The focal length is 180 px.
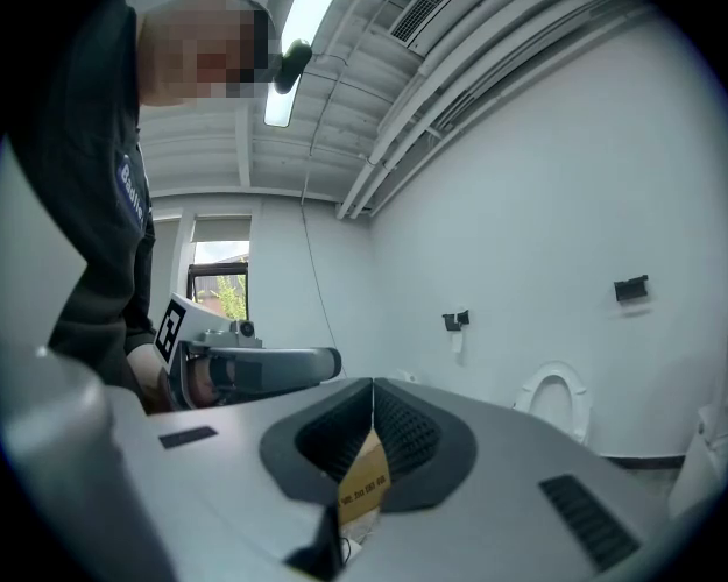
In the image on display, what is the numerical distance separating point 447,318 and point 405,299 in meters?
0.572

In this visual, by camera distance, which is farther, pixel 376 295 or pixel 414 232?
pixel 376 295

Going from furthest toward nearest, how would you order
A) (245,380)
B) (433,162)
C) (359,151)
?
1. (359,151)
2. (433,162)
3. (245,380)

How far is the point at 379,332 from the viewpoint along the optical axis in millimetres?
2013

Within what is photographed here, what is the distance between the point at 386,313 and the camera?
6.717 ft

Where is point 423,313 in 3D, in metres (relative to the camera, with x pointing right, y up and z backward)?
(0.544, -0.209, -1.557)

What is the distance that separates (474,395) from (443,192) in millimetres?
1654

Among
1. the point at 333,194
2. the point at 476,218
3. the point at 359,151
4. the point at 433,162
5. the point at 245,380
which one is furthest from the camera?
the point at 333,194

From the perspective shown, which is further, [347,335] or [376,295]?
[376,295]

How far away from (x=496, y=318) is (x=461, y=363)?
45.7cm

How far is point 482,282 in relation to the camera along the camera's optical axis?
3.507 feet

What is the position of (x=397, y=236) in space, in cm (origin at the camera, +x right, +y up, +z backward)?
(36.7, 59.2, -185.2)

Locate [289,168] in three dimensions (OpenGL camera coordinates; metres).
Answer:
(-0.857, 1.397, -1.689)

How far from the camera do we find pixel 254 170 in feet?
5.225

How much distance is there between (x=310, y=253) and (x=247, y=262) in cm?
73.2

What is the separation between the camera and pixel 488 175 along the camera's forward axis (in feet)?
3.110

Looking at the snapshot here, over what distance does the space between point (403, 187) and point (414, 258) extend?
825mm

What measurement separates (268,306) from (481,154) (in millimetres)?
2271

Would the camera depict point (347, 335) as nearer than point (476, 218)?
No

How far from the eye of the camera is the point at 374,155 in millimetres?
1318

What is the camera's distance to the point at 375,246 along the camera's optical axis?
2.225m

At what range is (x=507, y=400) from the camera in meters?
0.855

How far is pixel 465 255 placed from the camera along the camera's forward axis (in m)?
1.181
